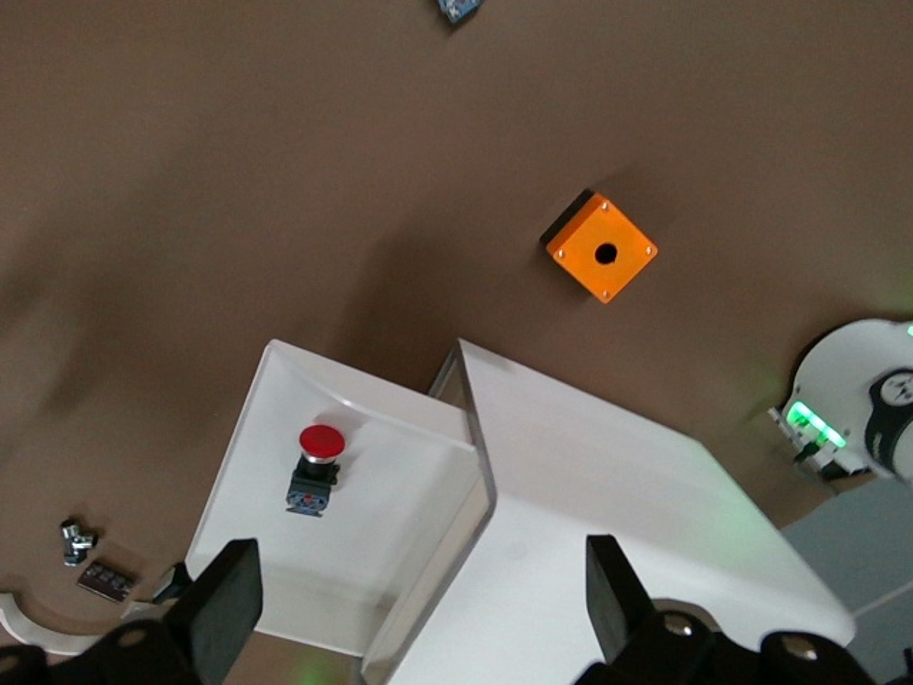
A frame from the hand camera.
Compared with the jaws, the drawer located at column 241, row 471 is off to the left.
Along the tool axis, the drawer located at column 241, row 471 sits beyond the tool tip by 34 cm.
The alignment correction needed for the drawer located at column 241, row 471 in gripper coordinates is 19 cm to the left and 10 cm down.
